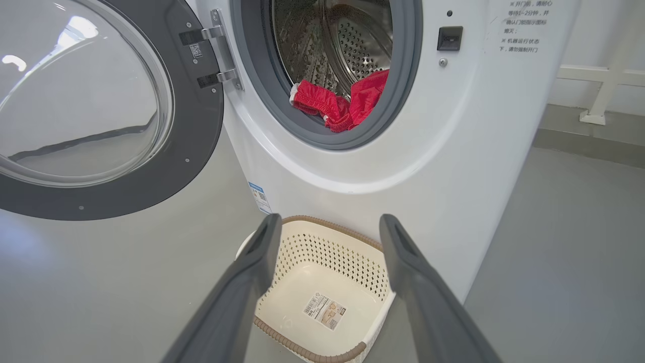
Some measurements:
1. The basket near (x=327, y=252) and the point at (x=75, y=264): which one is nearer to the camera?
the basket near (x=327, y=252)
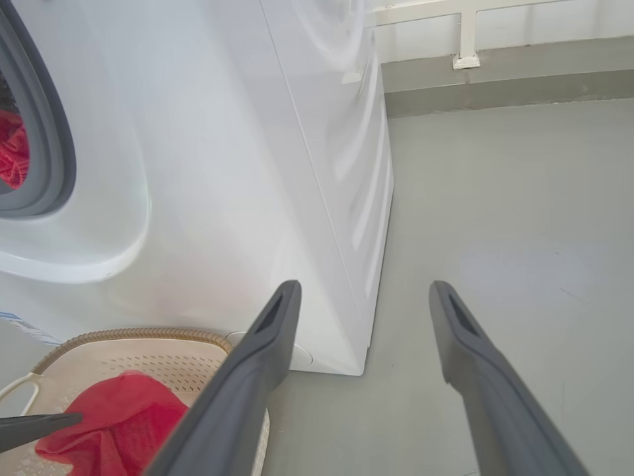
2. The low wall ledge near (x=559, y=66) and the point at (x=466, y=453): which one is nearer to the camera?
the point at (x=466, y=453)
